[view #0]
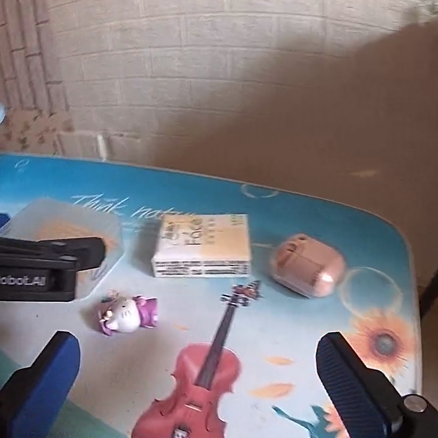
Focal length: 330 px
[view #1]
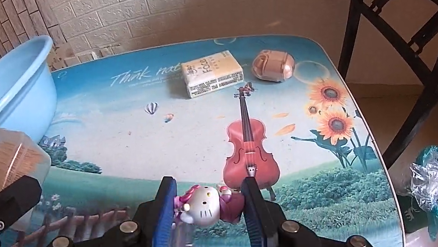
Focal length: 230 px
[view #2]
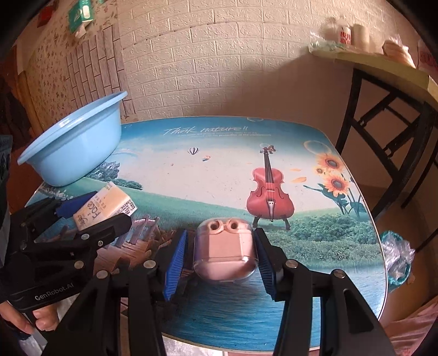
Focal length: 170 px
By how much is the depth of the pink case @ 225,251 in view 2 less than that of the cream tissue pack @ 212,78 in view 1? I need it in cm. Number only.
15

